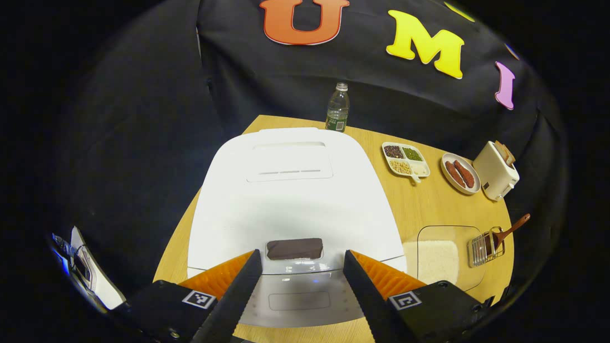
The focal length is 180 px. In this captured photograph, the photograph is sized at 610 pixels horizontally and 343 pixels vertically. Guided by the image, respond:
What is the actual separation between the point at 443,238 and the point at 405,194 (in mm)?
161

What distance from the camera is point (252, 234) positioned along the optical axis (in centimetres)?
16.5

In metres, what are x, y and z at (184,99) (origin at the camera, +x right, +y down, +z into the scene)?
(-0.455, -0.318, 0.505)

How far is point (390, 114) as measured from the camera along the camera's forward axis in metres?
0.601

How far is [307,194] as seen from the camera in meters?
0.203

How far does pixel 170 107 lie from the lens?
0.466 meters

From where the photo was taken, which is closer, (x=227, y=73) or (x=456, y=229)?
(x=456, y=229)

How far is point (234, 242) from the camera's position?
156mm

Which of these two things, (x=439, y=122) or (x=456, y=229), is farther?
(x=439, y=122)

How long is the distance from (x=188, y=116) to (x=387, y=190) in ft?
2.419

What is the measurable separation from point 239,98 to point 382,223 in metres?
0.728

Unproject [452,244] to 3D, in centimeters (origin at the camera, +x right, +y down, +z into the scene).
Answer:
(33.2, 18.0, 26.3)

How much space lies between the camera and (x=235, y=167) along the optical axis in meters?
0.232

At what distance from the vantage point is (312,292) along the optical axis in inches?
4.86

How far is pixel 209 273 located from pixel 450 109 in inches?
34.68

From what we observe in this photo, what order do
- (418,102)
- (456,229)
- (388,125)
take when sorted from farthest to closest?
1. (388,125)
2. (418,102)
3. (456,229)

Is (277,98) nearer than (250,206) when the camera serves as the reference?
No

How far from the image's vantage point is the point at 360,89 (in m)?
0.555

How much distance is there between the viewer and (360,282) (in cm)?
9.8

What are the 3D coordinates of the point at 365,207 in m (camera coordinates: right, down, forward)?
(0.069, 0.046, 0.190)

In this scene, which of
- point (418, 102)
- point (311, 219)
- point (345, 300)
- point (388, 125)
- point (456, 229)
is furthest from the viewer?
point (388, 125)

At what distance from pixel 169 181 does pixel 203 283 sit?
2.261ft

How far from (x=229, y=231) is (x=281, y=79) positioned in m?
0.611
